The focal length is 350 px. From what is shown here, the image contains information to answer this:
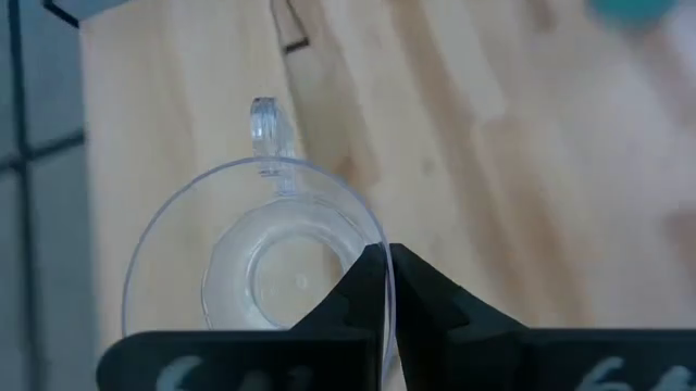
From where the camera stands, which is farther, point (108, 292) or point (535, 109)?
point (535, 109)

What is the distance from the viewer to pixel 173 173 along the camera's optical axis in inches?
11.43

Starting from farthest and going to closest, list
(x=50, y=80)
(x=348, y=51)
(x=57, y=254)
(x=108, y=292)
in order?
(x=50, y=80) → (x=57, y=254) → (x=348, y=51) → (x=108, y=292)

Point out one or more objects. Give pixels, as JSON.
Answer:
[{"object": "small clear glass cup", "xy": [256, 255]}, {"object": "handle", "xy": [266, 120]}]

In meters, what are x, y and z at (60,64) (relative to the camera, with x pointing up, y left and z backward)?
(0.660, 1.426, -1.707)

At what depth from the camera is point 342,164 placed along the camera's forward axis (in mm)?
417

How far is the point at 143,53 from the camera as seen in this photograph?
0.320 metres

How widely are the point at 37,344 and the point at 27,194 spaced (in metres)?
0.673

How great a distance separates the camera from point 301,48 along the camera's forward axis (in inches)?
17.94

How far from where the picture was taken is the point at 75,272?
1478 millimetres

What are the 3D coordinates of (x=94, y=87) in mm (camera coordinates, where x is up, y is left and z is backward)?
(105, 241, -326)

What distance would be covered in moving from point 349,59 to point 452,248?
10.25 inches

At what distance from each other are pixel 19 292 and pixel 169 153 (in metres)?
1.850

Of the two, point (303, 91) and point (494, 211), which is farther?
point (303, 91)

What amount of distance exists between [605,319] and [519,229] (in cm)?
11.2

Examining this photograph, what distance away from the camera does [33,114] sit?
5.548 feet

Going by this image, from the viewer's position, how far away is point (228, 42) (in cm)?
30.2

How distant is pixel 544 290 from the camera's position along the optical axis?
347mm
